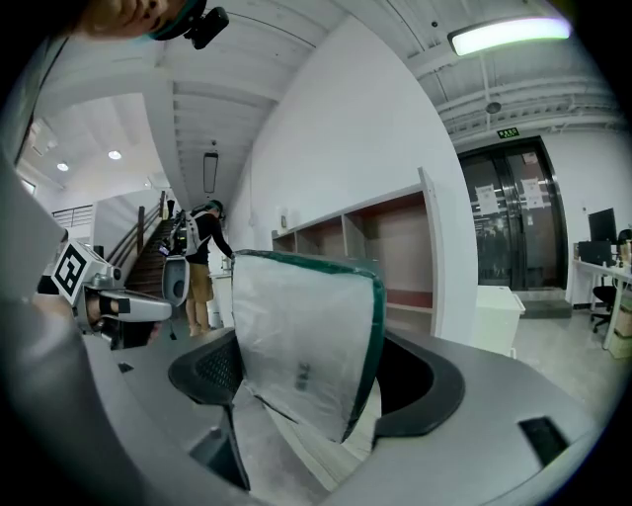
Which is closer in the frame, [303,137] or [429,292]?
[429,292]

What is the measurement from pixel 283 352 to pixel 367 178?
1.988ft

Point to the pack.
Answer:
[302,337]

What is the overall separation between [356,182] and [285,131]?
0.905 metres

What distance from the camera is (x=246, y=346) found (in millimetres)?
72

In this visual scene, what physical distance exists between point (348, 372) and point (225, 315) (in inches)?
68.47

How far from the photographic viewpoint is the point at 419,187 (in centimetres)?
28.6

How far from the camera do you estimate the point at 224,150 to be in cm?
180.3

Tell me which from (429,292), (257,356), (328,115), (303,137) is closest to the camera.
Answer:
(257,356)

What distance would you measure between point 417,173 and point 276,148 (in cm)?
120.7

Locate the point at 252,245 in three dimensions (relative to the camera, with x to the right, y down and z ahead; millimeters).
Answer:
(-767, -82, 1723)

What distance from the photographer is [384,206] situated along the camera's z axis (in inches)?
15.96

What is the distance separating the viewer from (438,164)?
328 mm

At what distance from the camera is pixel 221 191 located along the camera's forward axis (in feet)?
9.617

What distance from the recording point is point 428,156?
34.7 centimetres

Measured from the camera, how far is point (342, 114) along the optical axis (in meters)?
0.568

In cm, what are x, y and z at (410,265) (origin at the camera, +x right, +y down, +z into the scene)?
(30.4, 4.2, 43.2)

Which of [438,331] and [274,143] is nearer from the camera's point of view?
[438,331]
